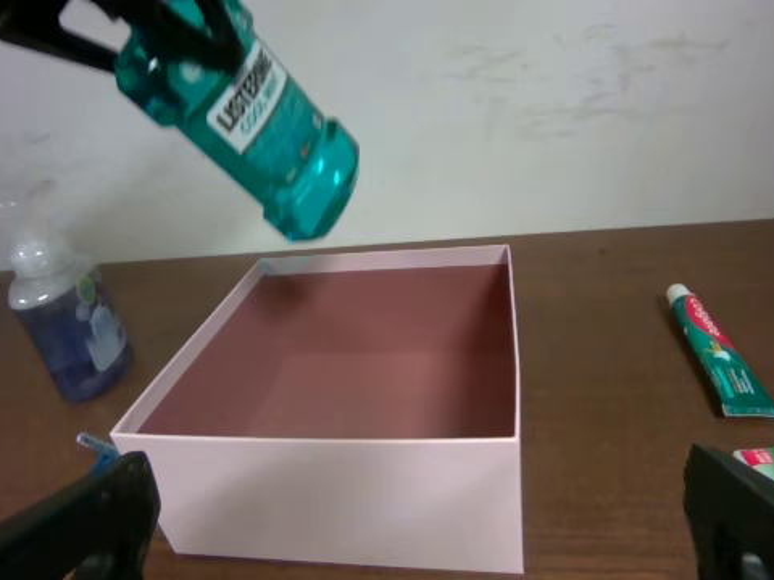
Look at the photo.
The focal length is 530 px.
**Question:** How far sideways must you move the gripper to be aligned with the teal bottle near x=244, y=113? A rough figure will do. Answer in a sentence.
**Answer:** For the fingers to line up with the teal bottle near x=244, y=113, the hand should shift 78 mm to the left.

**Question:** Tell me how far into the scene the teal bottle near x=244, y=113 sits, measured from the camera. A rough figure will do. Answer in a sentence.
**Answer:** Relative to the camera, the teal bottle near x=244, y=113 sits at a depth of 246 mm.

**Question:** Gripper vs the teal bottle near x=244, y=113 in the camera picture: move up or move down to point straight at it? Answer in a sentence.
**Answer:** Going by the hand-eye camera, the hand must shift toward the teal bottle near x=244, y=113 up.

